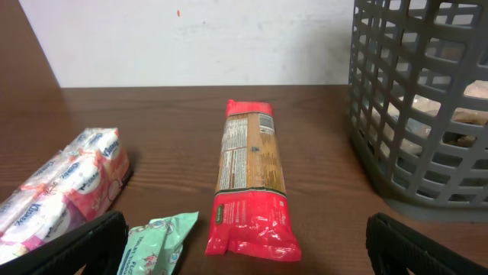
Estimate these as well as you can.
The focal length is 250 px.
Operator: To push the red pasta package closer to the mint packet at pixel (153, 250), which way in the camera image should the gripper shove it, right or left?
Robot: left
Operator: If the red pasta package is dragged toward the mint packet at pixel (153, 250), which side of the red pasta package trails, left or right?
Robot: right
